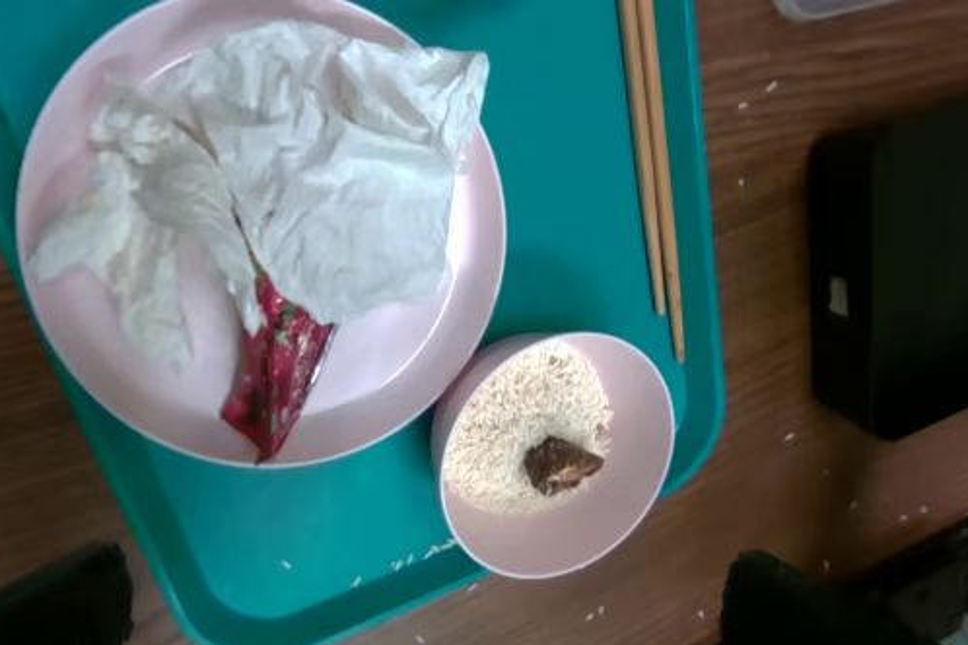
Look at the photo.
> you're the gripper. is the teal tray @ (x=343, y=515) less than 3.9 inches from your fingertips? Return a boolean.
false
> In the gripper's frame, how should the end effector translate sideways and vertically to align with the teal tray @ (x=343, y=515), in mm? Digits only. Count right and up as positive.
[-42, -136]
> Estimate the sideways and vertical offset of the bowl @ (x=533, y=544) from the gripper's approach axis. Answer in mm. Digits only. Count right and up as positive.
[52, -154]
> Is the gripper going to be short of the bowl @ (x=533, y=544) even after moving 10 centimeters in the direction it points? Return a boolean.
true
